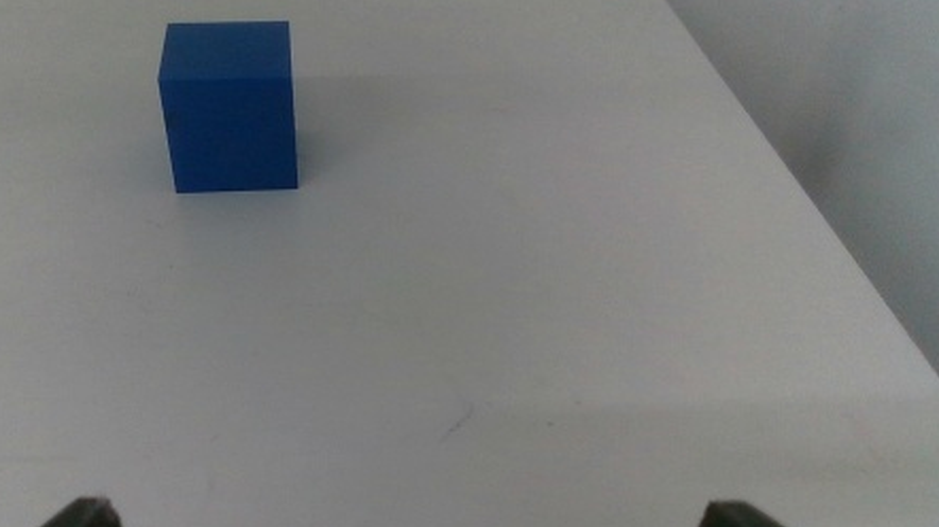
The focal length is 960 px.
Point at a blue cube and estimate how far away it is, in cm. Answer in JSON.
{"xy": [230, 105], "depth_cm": 37.0}
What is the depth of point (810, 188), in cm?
64.0
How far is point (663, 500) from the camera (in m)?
0.268
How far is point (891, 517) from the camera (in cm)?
26.3
